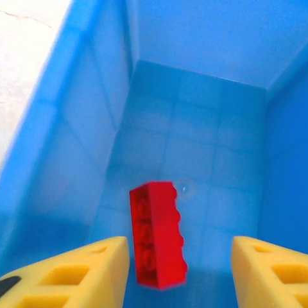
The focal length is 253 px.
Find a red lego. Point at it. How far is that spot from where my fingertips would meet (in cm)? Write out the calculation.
Where the fingertips would meet: pixel (179, 250), depth ≈ 9.3 cm
Red lego: pixel (157, 234), depth ≈ 14.3 cm
Forward = object depth - fingertip depth = 14.3 - 9.3 = 5.0 cm
Right of the fingertips ≈ -1.2 cm
Down from the fingertips ≈ 1.0 cm
Total distance = √(forward² + right² + down²) = √(5.0² + (-1.2)² + 1.0²) = 5.2 cm
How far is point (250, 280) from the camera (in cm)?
7.4
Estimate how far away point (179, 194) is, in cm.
19.9
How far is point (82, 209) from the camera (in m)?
0.152
